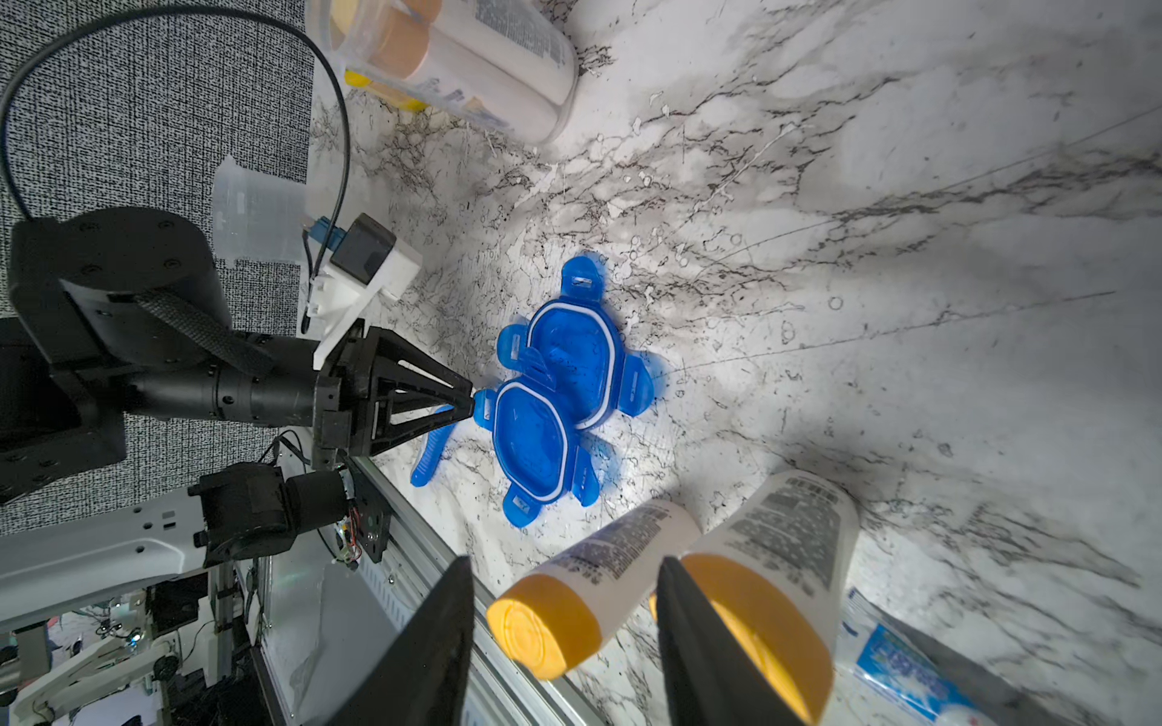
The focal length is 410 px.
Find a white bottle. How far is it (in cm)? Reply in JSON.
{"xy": [566, 606], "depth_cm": 14.5}
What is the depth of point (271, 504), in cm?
43.6
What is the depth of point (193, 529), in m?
0.39
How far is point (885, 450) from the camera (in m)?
0.17
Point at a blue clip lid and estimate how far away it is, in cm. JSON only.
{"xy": [603, 379], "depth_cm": 25.5}
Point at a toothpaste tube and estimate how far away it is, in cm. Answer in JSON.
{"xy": [877, 654], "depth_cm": 16.3}
